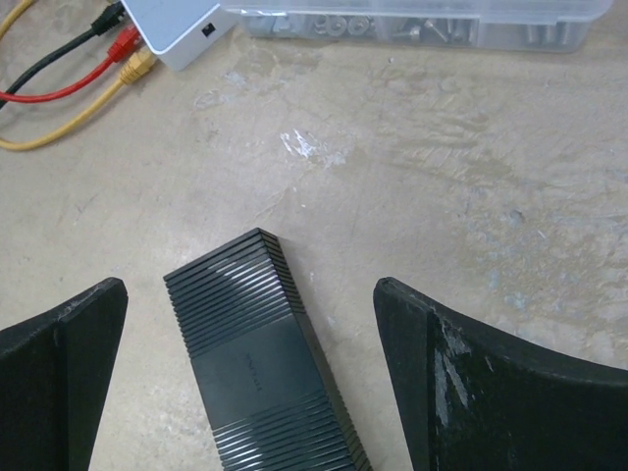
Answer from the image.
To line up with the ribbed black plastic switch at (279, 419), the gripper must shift right.
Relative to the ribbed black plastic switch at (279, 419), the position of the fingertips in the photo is higher.
